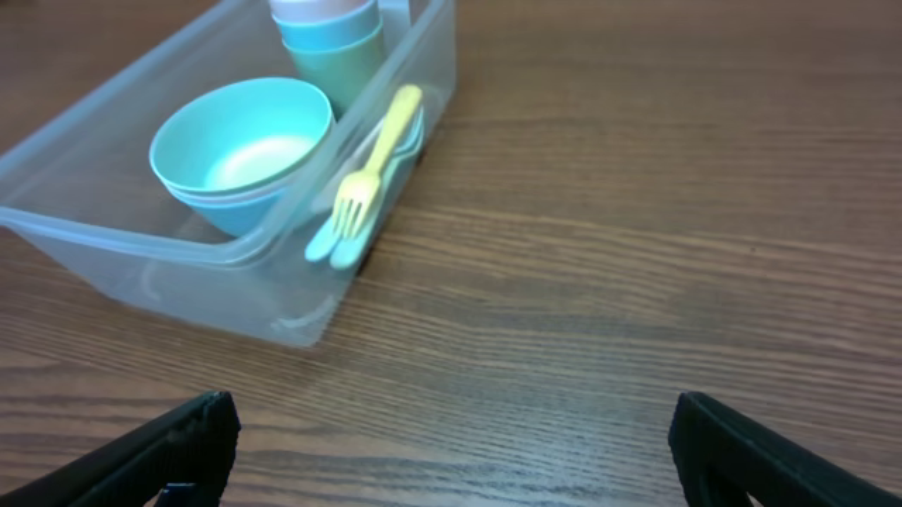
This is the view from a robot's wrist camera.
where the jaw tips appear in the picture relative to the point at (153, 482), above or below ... Above.
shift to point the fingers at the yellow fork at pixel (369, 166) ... 4.9 centimetres to the left, 0.1 centimetres up.
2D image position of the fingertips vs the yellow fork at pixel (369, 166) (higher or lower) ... Lower.
